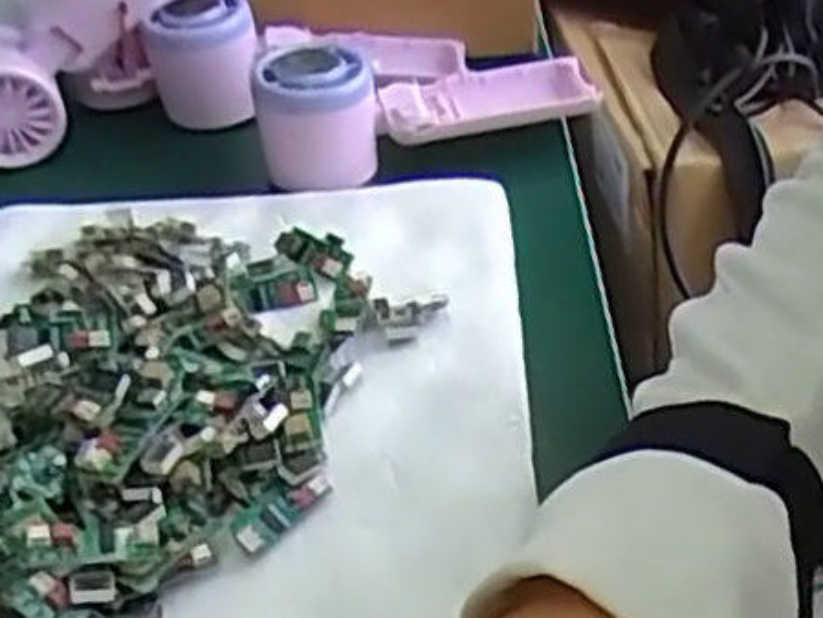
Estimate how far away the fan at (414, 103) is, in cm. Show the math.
Edges: (254, 108), (596, 108)
Real span ≈ 16.8 cm
Span in the image = 596 − 254 = 342 px
Focal length ≈ 1190 px
Depth = focal length × real span / span in the image = 1190 × 16.8 / 342 = 58.5 cm
